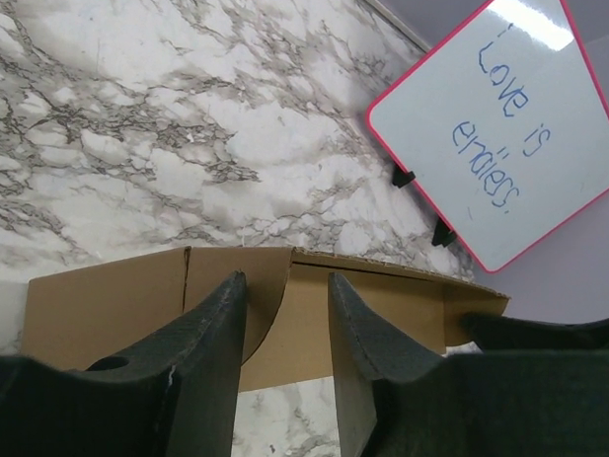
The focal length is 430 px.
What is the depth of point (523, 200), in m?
0.715
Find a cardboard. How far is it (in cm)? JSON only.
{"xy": [116, 311], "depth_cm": 21.4}
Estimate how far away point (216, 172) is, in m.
0.431
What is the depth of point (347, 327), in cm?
9.5
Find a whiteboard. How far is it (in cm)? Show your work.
Position in the image: (491, 120)
Endpoints: (423, 193), (588, 63)
Span in the image = √((588 - 423)² + (193 - 63)²) = 210 px
Physical span ≈ 29.6 cm
Depth = focal length · physical span / span in the image = 430 · 29.6 / 210 = 60.6 cm
